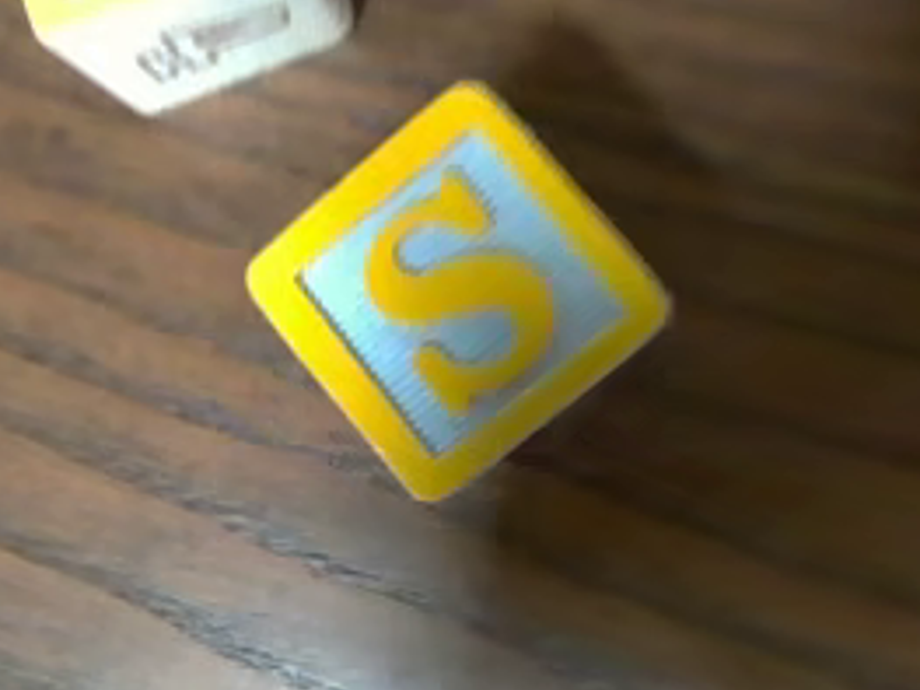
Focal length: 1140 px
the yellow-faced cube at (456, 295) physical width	0.03 meters.
